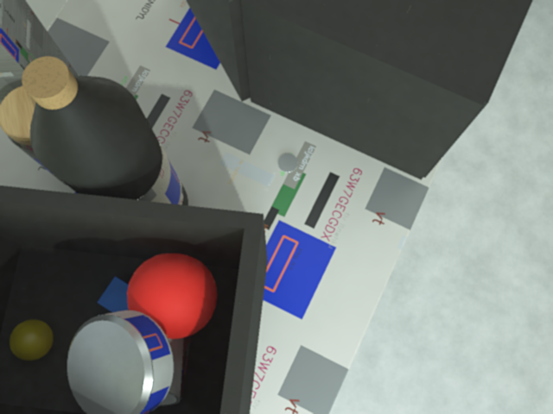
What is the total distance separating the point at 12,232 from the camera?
55.5cm

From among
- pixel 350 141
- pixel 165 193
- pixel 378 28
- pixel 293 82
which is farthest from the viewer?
pixel 350 141

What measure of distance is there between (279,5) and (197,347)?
14.46 inches

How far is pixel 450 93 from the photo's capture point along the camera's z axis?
18.46 inches

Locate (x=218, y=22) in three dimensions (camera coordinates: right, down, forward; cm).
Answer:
(-6.2, -19.8, 58.3)

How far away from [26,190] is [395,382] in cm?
96.3

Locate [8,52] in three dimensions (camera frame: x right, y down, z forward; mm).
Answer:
(-245, -142, 497)

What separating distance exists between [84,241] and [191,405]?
211 millimetres

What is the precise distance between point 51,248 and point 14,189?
8.83 inches

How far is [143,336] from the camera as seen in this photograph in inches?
16.29

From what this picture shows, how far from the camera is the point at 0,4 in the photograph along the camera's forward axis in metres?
0.492

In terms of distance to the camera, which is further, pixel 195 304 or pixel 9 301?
pixel 9 301

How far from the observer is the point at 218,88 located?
691 mm

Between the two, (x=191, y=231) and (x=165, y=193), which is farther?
(x=165, y=193)

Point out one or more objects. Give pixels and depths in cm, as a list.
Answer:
- coin [288, 162]: 66.2 cm
- bottle [97, 136]: 39.2 cm

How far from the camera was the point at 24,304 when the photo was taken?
61.6cm

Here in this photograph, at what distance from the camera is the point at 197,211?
421 mm

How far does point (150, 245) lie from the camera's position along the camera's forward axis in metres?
0.538
